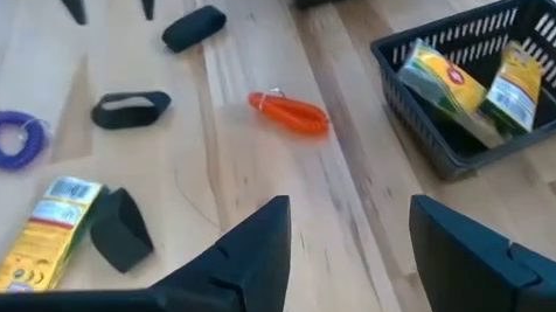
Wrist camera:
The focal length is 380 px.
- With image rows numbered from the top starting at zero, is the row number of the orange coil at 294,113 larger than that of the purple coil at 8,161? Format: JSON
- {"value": "no"}
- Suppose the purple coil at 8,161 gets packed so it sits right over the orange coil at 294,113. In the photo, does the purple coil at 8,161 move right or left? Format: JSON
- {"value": "right"}
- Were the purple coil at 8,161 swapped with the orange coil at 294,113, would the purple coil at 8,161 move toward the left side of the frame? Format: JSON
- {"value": "no"}
